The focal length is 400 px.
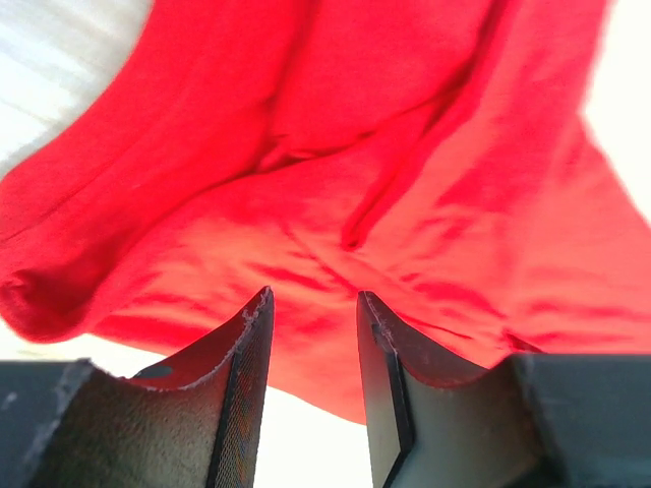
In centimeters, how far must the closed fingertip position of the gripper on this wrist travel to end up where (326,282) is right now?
6.1

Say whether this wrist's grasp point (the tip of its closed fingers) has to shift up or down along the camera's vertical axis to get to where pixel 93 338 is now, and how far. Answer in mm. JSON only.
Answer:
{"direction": "down", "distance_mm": 28}

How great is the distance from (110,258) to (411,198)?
13.9 cm

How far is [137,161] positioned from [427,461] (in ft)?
0.476

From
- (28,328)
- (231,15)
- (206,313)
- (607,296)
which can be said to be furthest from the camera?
(607,296)

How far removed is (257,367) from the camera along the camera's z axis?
4.20 inches

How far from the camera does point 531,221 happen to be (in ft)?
0.648

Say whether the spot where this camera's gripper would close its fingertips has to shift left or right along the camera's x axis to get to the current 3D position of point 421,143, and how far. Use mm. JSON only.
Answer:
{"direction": "right", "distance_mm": 44}

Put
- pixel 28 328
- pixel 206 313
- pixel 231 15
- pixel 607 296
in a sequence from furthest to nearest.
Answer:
pixel 607 296, pixel 206 313, pixel 28 328, pixel 231 15

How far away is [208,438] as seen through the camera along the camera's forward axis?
0.060 meters

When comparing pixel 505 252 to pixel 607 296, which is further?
pixel 607 296

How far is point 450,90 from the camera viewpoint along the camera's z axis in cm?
16.3

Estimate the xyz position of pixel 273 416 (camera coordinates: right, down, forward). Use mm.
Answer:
(-37, 119, 279)

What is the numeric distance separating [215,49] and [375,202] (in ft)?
0.300

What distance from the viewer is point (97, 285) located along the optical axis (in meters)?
0.178

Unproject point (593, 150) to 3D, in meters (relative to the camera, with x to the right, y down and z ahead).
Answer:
(0.139, -0.050, 0.206)

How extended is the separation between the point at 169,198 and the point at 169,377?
11.5 cm

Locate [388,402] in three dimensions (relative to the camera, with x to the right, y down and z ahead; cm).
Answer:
(1.3, 3.3, 8.4)

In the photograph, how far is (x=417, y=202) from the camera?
19.0 cm

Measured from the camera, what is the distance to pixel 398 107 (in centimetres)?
16.2

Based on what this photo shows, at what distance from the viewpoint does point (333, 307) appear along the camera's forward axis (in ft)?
0.721

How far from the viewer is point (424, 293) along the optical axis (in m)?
0.222

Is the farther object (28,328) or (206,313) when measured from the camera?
(206,313)

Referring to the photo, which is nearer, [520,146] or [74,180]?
[74,180]

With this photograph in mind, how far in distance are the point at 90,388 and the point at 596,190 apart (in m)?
0.264

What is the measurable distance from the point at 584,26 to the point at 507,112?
0.043 meters

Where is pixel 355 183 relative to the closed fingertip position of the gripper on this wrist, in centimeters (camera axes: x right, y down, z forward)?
(1.6, -4.6, 2.7)
